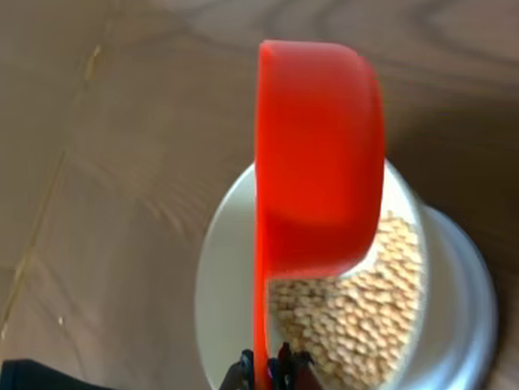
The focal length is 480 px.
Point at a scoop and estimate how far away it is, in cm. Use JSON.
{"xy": [319, 123], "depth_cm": 10.4}
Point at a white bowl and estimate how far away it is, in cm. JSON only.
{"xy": [224, 270], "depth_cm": 33.2}
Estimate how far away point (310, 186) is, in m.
0.101
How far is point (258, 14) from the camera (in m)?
0.535
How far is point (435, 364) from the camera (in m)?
0.257
